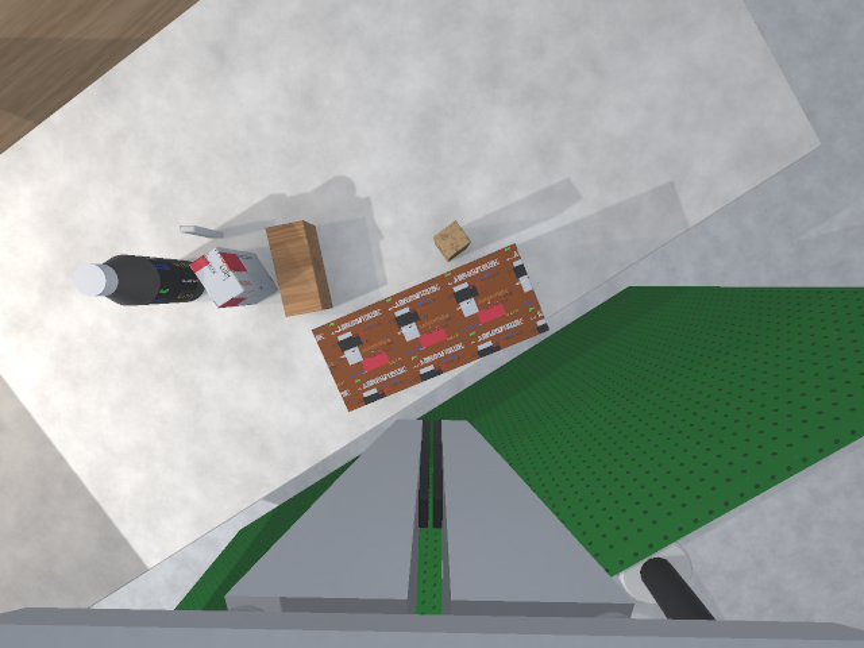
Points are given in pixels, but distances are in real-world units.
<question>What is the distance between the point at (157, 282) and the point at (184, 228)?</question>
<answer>approximately 65 mm</answer>
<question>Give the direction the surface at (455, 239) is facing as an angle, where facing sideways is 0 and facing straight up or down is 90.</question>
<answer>approximately 89°</answer>
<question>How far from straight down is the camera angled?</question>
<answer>approximately 6°</answer>
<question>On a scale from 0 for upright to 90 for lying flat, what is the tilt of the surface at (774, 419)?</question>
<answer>approximately 0°</answer>
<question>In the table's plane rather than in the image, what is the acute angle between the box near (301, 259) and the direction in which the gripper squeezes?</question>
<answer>approximately 78°</answer>
